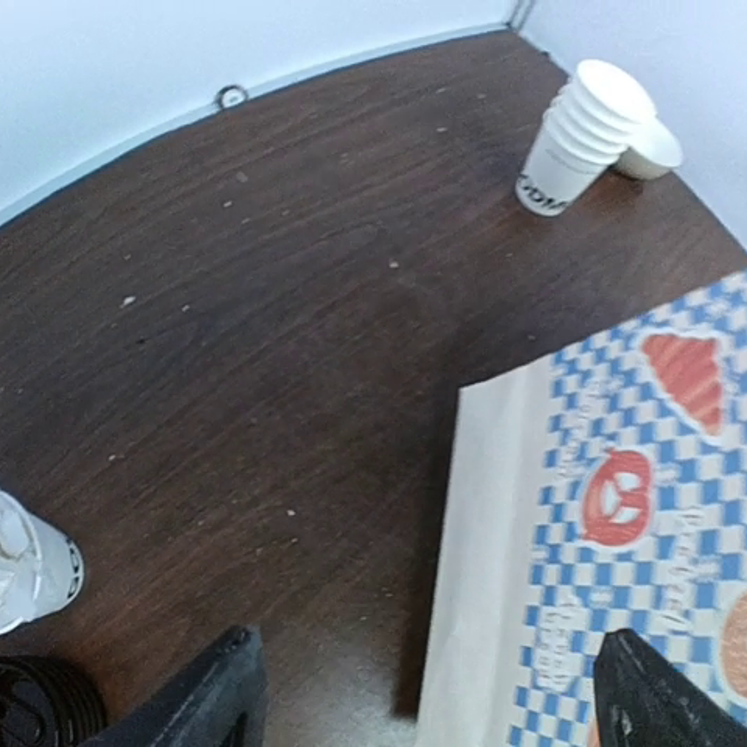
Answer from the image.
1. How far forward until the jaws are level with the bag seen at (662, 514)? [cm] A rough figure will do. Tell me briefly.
I'd say 11 centimeters.
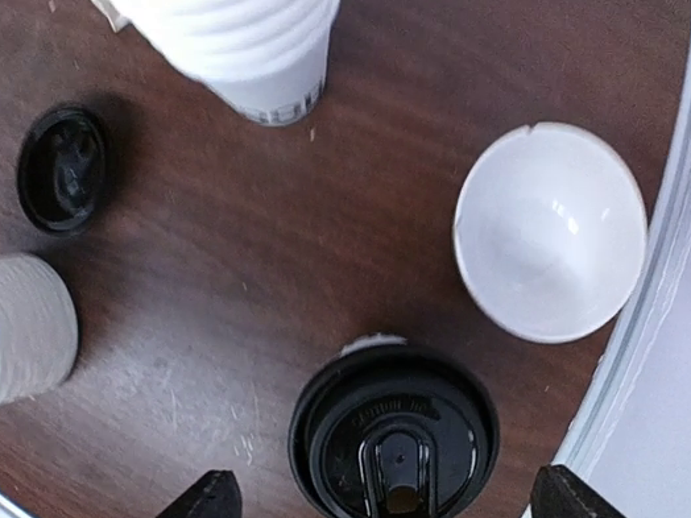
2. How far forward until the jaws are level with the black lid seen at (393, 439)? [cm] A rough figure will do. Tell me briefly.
I'd say 6 centimeters.
